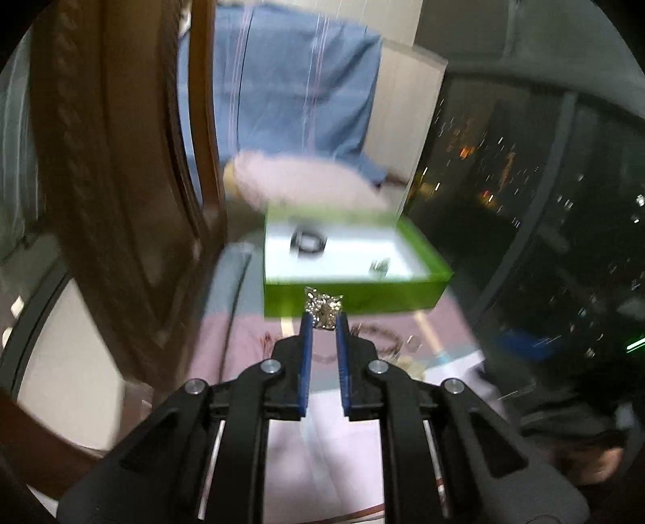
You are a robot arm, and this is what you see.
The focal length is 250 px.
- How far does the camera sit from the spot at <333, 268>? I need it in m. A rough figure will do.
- Its depth is about 0.44 metres.
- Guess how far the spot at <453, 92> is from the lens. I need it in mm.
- 914 millimetres.
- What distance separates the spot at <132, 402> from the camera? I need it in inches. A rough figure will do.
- Estimated at 4 inches.
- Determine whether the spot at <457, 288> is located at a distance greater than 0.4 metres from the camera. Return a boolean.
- True
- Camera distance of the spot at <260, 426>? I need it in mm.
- Depth: 49 millimetres.
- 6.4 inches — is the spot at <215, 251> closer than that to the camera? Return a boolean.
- False
